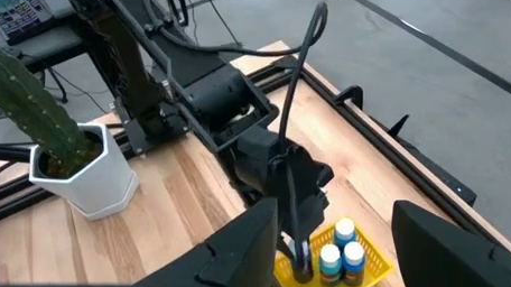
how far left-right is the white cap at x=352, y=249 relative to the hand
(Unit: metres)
0.060 metres right

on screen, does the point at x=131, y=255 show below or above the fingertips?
below

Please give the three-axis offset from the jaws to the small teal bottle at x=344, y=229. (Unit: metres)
0.051 metres right, 0.237 metres down, 0.361 metres forward

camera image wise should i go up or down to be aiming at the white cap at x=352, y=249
down

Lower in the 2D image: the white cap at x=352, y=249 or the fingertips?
the white cap at x=352, y=249

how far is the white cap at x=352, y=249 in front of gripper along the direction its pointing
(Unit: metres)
0.334 metres

